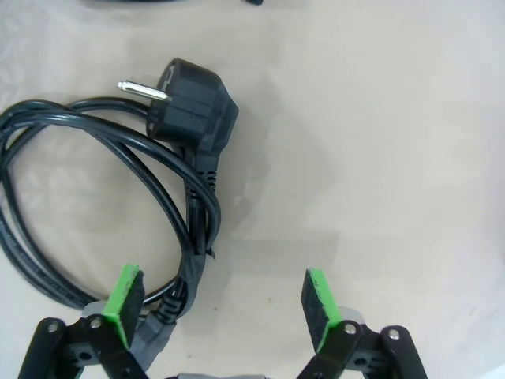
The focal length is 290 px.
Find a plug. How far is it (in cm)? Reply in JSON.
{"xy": [193, 112], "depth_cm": 11.5}
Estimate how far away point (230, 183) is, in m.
0.157
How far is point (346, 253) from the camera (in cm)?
17.2
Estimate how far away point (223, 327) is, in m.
0.188
